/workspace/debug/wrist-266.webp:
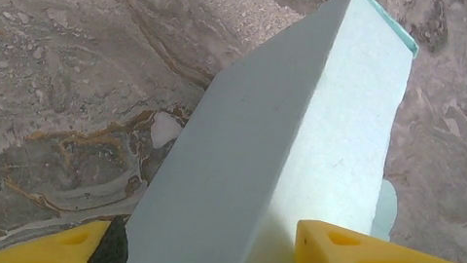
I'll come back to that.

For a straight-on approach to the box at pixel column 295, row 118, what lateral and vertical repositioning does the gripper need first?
Right: 2.6 centimetres, up: 1.8 centimetres
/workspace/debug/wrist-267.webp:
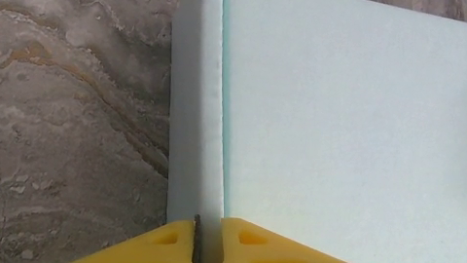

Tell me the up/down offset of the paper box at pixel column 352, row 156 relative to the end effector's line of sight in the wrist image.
Up: 0.7 centimetres
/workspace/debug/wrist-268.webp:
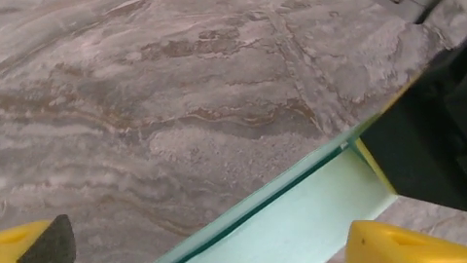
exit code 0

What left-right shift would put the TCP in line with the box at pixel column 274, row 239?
Right: 3.4 centimetres
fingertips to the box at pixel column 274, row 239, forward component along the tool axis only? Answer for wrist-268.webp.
About 7.1 centimetres
